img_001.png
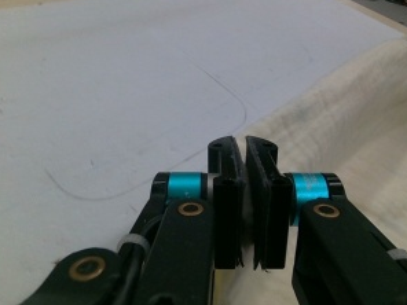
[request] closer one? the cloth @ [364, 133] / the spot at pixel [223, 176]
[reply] the spot at pixel [223, 176]
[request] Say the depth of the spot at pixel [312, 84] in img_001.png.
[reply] 27.4 cm
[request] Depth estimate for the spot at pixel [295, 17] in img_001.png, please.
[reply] 37.7 cm
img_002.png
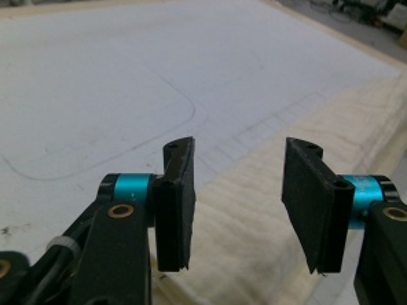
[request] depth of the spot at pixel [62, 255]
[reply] 6.2 cm
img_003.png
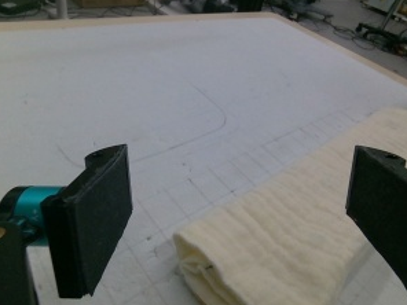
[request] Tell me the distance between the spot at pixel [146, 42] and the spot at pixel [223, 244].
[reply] 29.6 cm
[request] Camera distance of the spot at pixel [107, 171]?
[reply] 8.3 cm
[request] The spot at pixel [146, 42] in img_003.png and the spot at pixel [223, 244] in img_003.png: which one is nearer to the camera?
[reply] the spot at pixel [223, 244] in img_003.png
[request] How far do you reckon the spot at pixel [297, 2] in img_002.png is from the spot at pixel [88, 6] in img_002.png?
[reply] 319.4 cm
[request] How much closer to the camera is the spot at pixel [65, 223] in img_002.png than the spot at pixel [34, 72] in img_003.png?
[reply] 10.7 cm
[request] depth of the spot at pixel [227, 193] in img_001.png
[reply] 7.6 cm
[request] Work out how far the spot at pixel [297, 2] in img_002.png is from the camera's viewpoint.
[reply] 303.6 cm
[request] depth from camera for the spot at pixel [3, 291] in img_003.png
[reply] 4.8 cm
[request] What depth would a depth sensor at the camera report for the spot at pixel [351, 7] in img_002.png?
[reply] 320.7 cm
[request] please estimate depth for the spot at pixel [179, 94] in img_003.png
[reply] 29.1 cm
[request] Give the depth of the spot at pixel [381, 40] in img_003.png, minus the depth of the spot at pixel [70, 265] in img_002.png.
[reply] 313.3 cm
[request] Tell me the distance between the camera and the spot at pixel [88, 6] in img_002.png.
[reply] 38.2 cm
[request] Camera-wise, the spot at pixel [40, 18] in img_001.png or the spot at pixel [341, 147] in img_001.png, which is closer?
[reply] the spot at pixel [341, 147] in img_001.png
